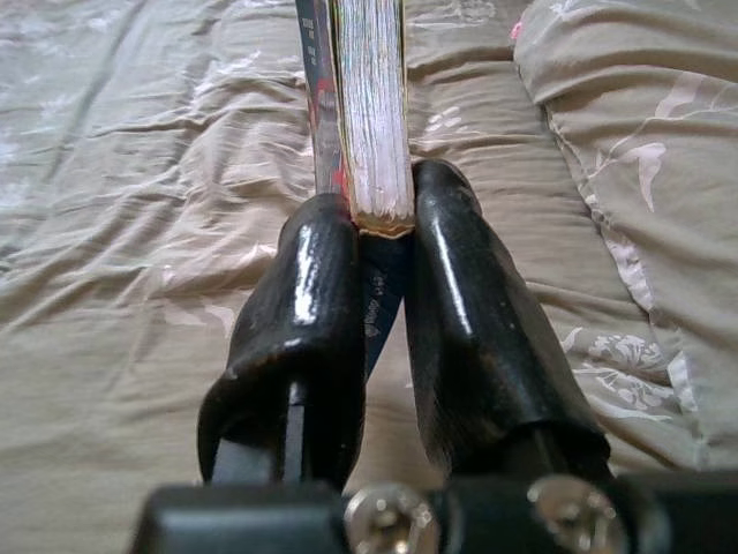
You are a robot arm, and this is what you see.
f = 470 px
Please give distance of the surface at (188, 391) from the surface at (39, 351). A rough figure will do. Reply in plain English. Answer: The Euclidean distance from the surface at (188, 391) to the surface at (39, 351) measures 5 inches.
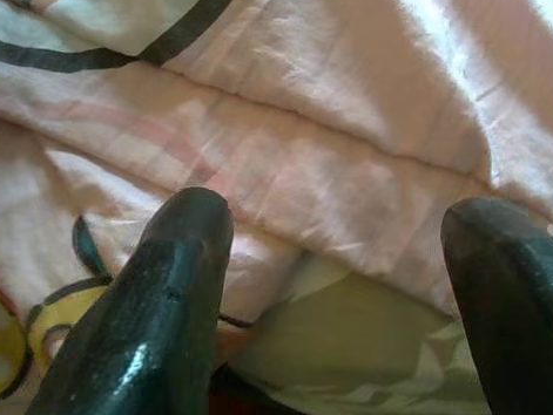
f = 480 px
Please give distance of the surface at (129, 165) from the surface at (42, 75). A rough figure will do. Reply in plain English. Answer: The Euclidean distance from the surface at (129, 165) to the surface at (42, 75) measures 2 inches.
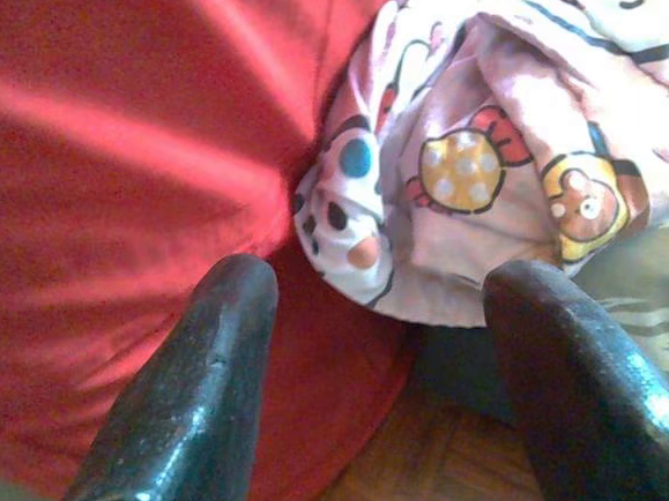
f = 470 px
Please give distance of the surface at (203, 148) from the surface at (478, 120). A rough figure will do. Reply in plain English. Answer: The Euclidean distance from the surface at (203, 148) to the surface at (478, 120) measures 9 inches.
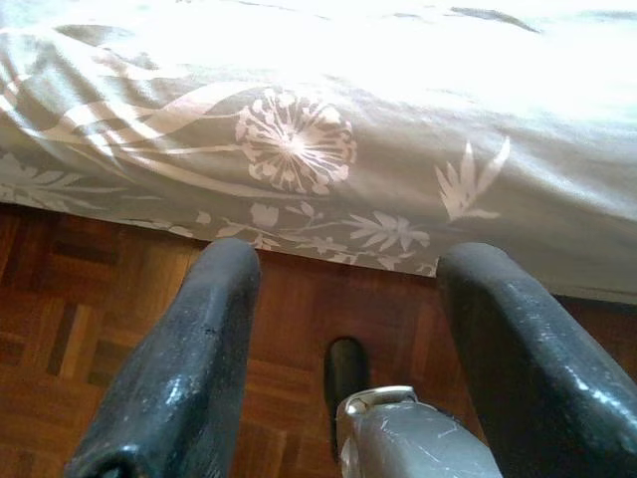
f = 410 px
Please give distance of the surface at (353, 66) from the surface at (427, 343). A rough figure will do. Reply in plain English. Answer: The Euclidean distance from the surface at (353, 66) to the surface at (427, 343) measures 20 inches.
